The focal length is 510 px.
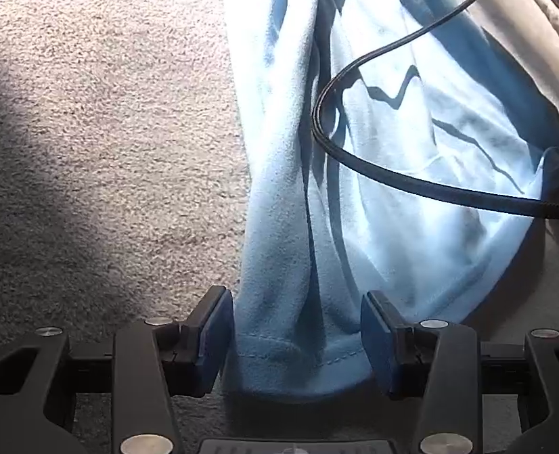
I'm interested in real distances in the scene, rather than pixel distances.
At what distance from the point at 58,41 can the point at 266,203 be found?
0.347ft

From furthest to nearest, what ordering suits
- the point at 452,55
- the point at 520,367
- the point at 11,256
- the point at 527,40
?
the point at 527,40 → the point at 452,55 → the point at 11,256 → the point at 520,367

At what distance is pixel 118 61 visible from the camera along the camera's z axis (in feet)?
0.63

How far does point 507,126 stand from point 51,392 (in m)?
0.34

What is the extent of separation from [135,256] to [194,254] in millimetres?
21

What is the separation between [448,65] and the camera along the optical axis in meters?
0.33

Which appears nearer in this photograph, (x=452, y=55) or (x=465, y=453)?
(x=465, y=453)

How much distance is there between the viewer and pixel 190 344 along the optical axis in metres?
0.11

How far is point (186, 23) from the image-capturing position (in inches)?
8.81

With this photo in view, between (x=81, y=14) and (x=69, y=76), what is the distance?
0.116 ft

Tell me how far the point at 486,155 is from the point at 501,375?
24.3 centimetres

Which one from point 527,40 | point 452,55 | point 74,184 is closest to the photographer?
point 74,184

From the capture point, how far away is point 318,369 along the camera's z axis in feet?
0.55

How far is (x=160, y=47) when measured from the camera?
208 mm

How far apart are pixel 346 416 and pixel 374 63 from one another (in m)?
0.19

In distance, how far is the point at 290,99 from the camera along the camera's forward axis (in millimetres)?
209

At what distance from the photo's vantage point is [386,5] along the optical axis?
291mm

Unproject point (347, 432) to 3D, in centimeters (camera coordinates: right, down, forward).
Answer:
(2.4, 7.4, 17.0)

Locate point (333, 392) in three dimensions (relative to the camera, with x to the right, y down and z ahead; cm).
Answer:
(1.8, 5.7, 16.7)

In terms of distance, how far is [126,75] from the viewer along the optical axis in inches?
7.52

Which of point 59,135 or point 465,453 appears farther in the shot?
point 59,135

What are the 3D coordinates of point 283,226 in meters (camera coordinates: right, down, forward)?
(0.001, 0.000, 0.178)

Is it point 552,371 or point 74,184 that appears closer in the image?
point 552,371
